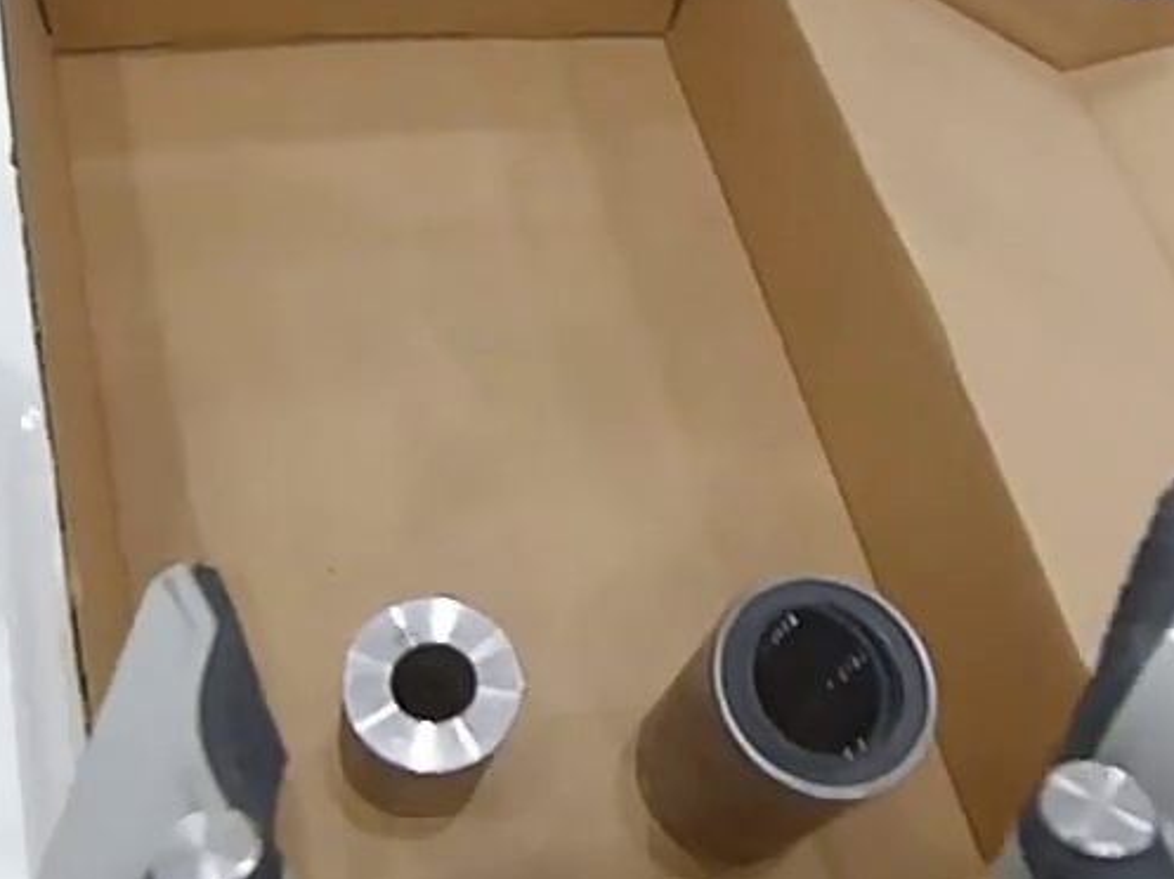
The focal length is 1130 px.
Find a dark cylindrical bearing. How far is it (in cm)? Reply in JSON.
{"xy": [806, 698], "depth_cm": 25.8}
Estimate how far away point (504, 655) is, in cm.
24.7
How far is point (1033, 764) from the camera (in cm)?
29.0
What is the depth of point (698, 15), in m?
0.385
